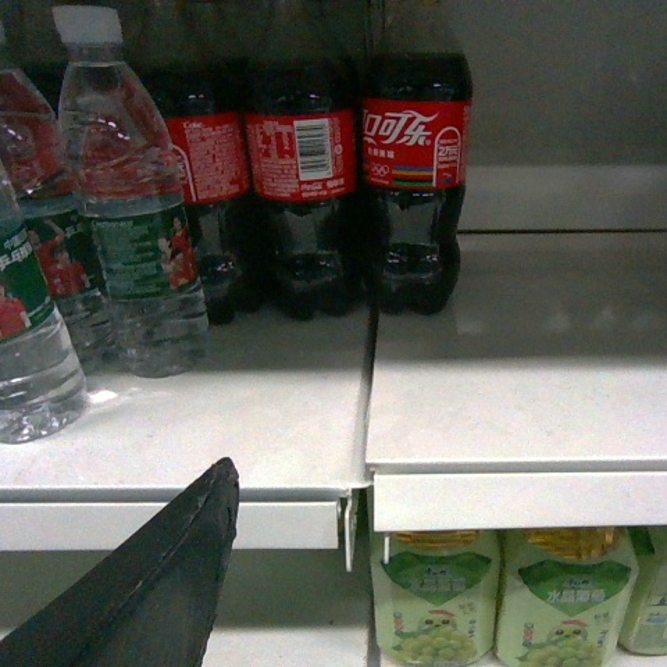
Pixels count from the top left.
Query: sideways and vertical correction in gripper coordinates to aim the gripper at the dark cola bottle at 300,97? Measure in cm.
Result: 8.9 cm to the left, then 3.0 cm up
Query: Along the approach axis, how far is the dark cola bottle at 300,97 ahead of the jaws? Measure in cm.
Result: 32.1 cm
